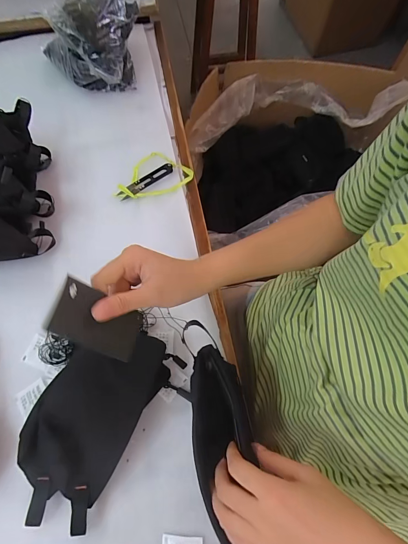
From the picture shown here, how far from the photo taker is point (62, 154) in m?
0.542

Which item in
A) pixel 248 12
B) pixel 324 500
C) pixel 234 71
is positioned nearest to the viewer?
pixel 324 500

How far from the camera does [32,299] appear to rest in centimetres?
43.6

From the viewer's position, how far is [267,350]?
41.1 cm

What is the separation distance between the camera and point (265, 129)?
105.7 centimetres

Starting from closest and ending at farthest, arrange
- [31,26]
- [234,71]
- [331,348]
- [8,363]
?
[331,348] → [8,363] → [31,26] → [234,71]

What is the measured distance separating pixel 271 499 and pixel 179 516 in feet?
0.505

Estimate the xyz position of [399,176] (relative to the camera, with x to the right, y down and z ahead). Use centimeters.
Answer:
(16.1, -7.8, 26.9)

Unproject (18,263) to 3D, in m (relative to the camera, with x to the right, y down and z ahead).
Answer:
(-0.279, -0.012, 0.453)

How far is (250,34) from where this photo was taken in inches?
59.80

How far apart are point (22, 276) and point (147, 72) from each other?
1.500 ft

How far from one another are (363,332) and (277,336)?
0.396 ft

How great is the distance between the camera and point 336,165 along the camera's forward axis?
42.21 inches

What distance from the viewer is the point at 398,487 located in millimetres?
298

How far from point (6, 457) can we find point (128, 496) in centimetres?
15.7

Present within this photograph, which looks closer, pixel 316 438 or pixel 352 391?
pixel 352 391

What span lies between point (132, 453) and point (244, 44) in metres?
1.813

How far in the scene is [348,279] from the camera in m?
0.307

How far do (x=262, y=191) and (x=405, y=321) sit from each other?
0.872 m

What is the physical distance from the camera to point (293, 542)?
0.725 ft

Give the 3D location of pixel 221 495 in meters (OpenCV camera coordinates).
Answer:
(0.015, 0.199, 0.267)

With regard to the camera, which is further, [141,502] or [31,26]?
[31,26]

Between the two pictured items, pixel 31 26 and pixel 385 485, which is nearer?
pixel 385 485
